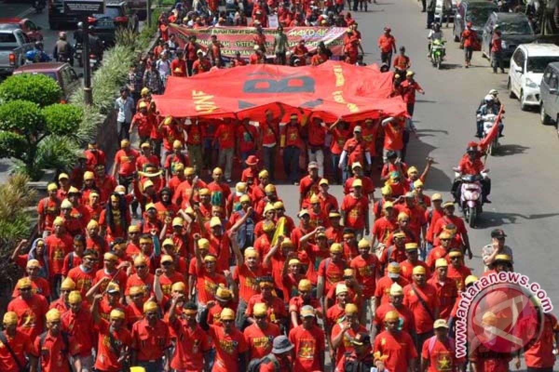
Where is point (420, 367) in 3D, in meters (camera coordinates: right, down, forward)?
(1.52, 1.95, 14.05)

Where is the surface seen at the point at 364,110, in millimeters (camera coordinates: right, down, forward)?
(1576, -1411, 24391)

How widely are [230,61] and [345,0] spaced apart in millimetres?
23372

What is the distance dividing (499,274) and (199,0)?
3312cm

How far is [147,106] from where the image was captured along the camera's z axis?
2495cm

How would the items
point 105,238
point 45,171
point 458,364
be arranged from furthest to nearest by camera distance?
point 45,171
point 105,238
point 458,364

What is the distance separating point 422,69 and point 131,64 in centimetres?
1039

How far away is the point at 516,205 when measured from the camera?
2358 cm

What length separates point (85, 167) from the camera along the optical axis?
67.4ft

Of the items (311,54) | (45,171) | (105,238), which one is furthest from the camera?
(311,54)

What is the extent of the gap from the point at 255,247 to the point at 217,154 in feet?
29.0

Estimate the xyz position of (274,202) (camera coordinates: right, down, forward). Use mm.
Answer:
(-74, 221, 17969)

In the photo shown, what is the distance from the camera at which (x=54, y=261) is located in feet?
54.4

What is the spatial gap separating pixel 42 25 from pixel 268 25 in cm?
1251

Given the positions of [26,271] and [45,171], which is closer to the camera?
[26,271]

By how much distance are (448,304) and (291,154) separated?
10044 millimetres

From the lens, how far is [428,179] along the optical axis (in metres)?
25.4

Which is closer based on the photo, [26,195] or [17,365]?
[17,365]

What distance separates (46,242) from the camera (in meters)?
16.7

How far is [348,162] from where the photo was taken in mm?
23109

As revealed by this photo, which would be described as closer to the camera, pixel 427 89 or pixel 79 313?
pixel 79 313

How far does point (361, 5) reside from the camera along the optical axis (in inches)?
2117

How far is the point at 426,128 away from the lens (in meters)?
30.5
